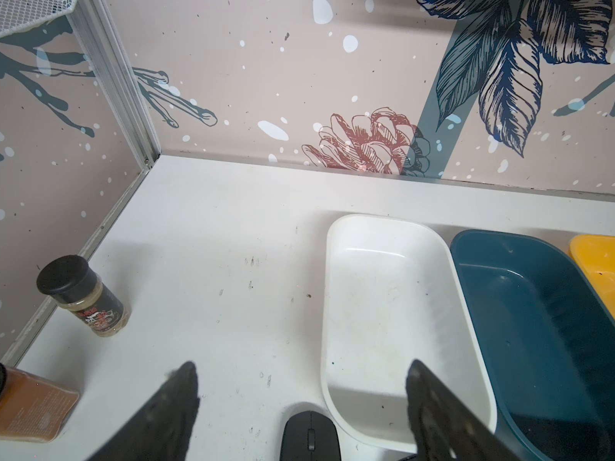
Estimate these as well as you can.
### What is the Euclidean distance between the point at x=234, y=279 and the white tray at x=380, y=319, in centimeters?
20.7

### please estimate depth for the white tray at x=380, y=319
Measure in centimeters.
34.8

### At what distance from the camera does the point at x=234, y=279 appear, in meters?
0.369

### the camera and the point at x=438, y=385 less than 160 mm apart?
yes

